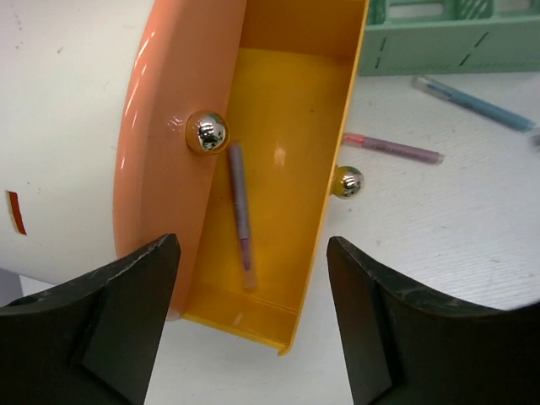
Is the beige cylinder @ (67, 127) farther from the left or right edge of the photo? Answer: right
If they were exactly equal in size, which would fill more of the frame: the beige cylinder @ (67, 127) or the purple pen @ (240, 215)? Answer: the beige cylinder
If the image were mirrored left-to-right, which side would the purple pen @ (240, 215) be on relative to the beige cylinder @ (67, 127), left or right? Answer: left
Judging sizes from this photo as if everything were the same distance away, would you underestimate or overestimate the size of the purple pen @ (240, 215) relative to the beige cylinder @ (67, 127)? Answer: underestimate
